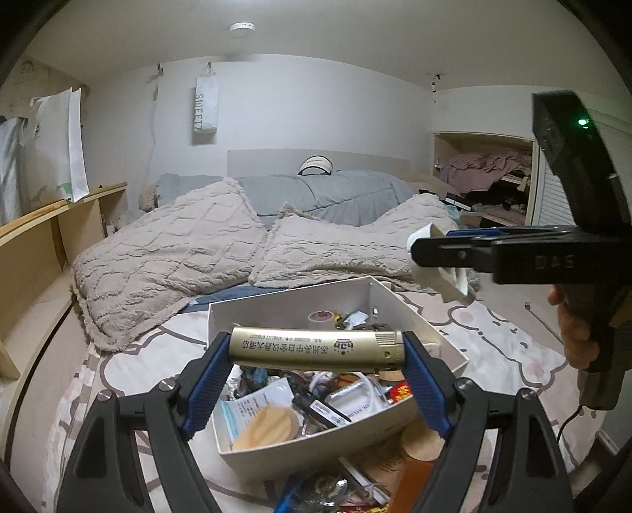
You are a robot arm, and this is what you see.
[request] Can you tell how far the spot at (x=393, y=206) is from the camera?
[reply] 1.054 m.
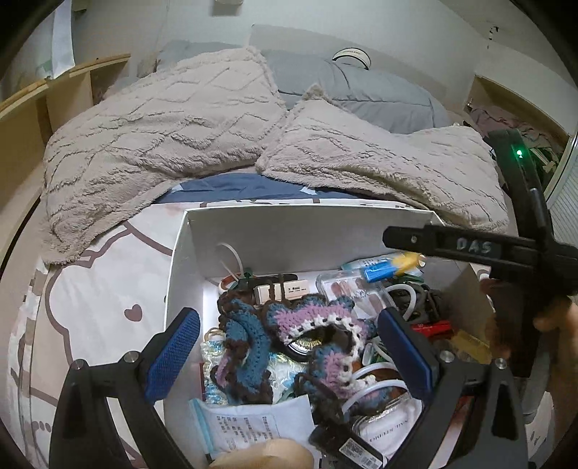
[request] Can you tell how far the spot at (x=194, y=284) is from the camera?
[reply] 0.213 m.
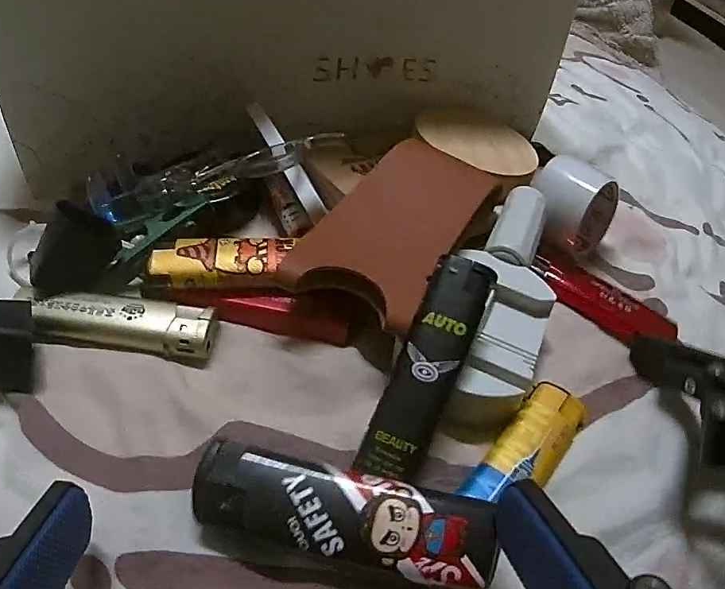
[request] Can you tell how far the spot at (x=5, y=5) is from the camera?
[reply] 0.134 m.
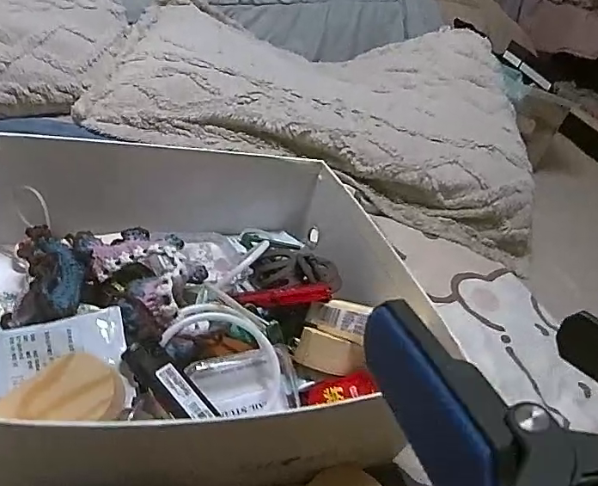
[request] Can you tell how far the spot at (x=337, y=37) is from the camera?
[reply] 1.030 m.
